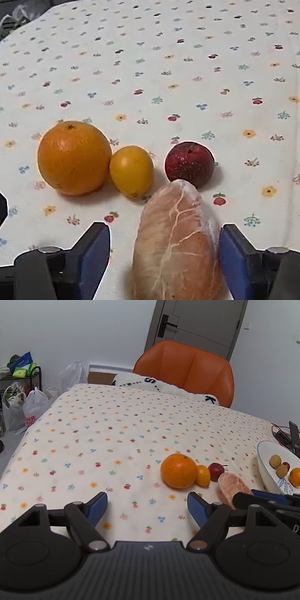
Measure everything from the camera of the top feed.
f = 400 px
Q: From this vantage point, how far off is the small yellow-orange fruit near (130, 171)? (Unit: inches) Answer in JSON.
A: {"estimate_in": 8.1}
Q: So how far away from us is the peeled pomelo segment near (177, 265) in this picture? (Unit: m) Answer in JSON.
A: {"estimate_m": 0.129}
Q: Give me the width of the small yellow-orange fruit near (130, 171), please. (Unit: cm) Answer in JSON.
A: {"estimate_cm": 2.4}
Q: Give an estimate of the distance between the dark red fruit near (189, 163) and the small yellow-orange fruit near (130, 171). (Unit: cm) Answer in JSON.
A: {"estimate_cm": 3.0}
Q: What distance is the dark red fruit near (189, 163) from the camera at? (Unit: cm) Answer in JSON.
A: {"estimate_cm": 20.4}
